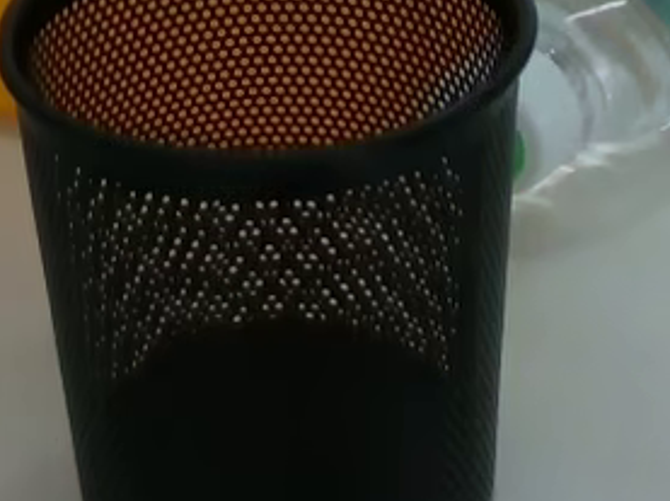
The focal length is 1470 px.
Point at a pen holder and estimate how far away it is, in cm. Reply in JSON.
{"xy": [267, 90], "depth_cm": 26.6}
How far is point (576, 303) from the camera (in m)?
0.322
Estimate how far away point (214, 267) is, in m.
0.204
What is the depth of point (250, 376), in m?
0.214
